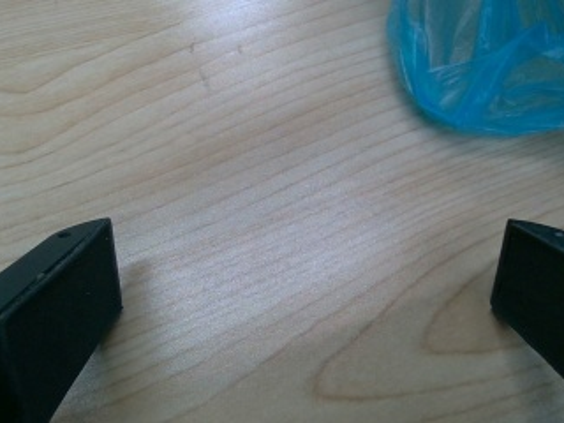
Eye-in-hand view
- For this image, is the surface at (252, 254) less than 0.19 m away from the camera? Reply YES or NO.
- YES
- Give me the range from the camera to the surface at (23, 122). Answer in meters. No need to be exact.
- 0.12 m or so.
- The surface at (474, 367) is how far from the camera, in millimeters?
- Looks like 90 mm.
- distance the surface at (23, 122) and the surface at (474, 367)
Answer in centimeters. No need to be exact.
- 15 cm
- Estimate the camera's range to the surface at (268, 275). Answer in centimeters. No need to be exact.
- It's 10 cm away.
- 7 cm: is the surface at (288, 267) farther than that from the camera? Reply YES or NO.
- YES
